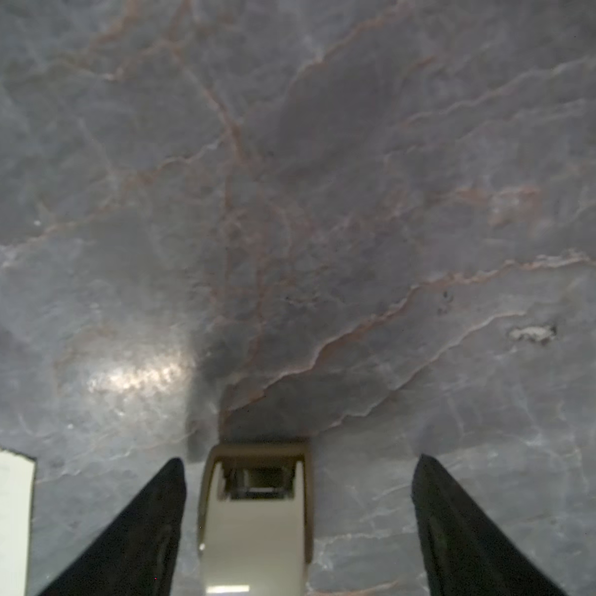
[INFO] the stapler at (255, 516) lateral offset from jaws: Left by 1.0 cm
